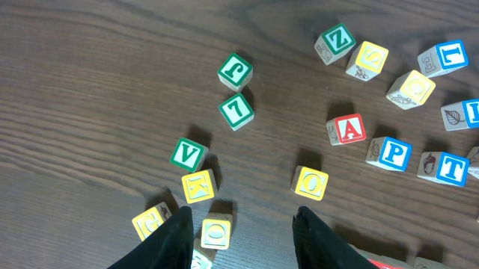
Question: When handing tools across in bottom-to-top image order, which of the yellow block at <373, 53> or the yellow-edged block at <200, 190> passes over first?
Answer: the yellow-edged block

Question: Suppose a camera move to centre the yellow block at <373, 53> is too large. Which side of centre will the yellow block at <373, 53> end up on, left or right?
Answer: left

Question: To decrease the gap between the yellow block at <373, 53> and the yellow-edged block at <200, 190> by moving only the yellow block at <373, 53>, do I sweep it right or left in the image?
Answer: left

